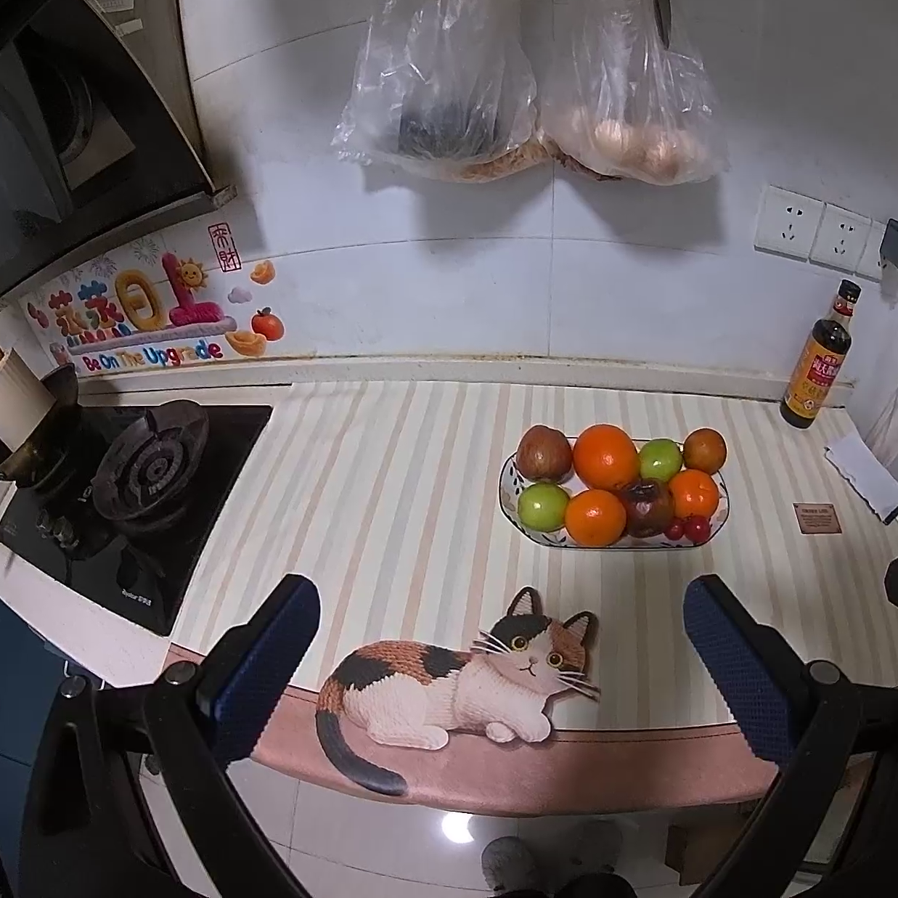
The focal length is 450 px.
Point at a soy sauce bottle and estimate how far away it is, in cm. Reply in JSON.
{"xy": [828, 342], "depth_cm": 47.4}
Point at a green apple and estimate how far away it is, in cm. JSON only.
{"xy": [541, 503], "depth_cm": 45.3}
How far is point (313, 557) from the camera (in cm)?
47.6
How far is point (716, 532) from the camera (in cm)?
45.9
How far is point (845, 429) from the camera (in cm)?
58.0
